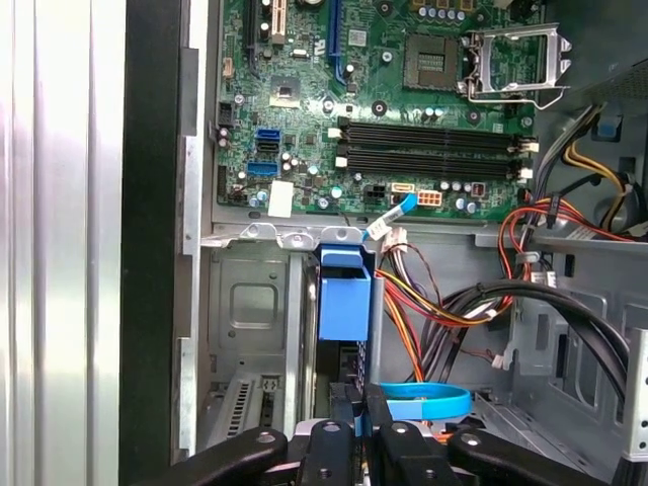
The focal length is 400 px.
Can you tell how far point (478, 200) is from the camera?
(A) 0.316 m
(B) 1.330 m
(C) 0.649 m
(A)

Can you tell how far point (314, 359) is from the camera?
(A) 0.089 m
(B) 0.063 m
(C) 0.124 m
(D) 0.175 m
(D)

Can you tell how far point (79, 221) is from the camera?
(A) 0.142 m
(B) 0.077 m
(A)

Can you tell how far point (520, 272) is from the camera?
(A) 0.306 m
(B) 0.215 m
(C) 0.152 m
(A)

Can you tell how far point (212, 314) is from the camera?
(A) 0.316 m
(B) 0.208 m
(A)

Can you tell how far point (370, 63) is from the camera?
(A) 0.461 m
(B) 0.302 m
(B)

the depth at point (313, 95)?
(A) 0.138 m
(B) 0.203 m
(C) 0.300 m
(C)

